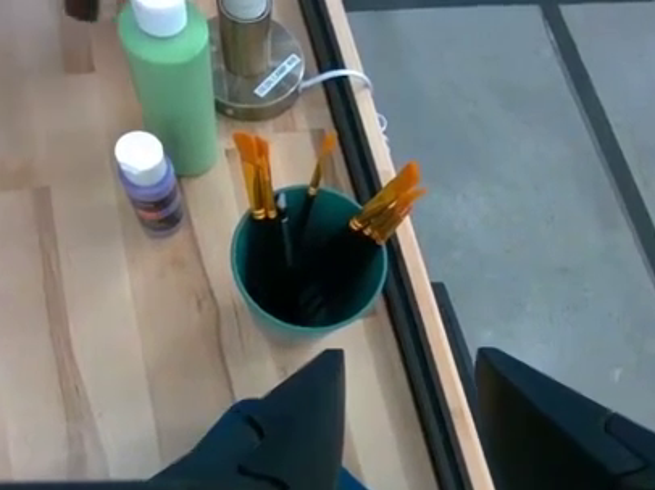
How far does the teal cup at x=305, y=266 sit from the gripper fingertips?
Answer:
24.4 cm
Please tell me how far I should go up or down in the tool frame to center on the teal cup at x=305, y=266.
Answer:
5.2 cm down
